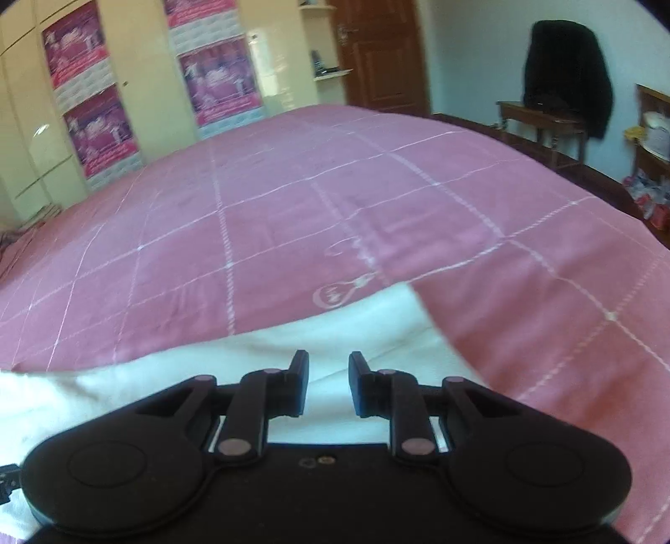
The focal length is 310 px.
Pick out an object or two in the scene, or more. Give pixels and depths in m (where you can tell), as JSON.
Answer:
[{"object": "brown door", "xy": [376, 54], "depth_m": 1.979}, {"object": "pants", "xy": [376, 326], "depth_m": 0.230}, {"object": "black coat", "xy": [565, 76]}]

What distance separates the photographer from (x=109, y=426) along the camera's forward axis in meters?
0.05

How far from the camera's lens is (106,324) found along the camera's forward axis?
325 millimetres

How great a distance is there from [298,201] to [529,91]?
1.82 meters

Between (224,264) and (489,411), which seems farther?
(224,264)

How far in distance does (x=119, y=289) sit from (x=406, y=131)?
58.7cm

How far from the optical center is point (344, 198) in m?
0.42

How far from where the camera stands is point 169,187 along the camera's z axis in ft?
2.14

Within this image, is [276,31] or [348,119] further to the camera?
[276,31]

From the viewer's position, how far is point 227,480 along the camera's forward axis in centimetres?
4.7

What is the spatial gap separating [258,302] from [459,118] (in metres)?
2.77

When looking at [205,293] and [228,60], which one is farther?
[228,60]

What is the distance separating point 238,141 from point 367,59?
1.83 m

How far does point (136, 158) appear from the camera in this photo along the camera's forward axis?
1.45 metres

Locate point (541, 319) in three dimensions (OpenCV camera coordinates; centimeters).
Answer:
(16.8, 2.6, 20.7)

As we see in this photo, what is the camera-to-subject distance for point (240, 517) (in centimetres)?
3.9

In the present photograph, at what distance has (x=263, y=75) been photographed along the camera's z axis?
1476 mm

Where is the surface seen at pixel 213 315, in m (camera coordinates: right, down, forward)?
(-0.114, 0.028, 0.296)
